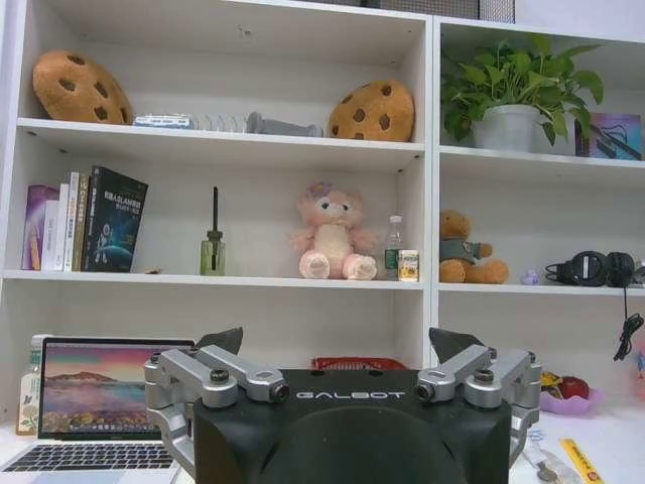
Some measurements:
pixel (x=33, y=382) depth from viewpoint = 83 centimeters
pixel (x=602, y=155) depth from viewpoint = 112 centimeters
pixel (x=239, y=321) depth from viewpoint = 115 centimeters
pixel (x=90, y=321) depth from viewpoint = 110 centimeters
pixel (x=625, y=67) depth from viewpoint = 117 centimeters
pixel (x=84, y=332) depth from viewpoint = 108 centimeters
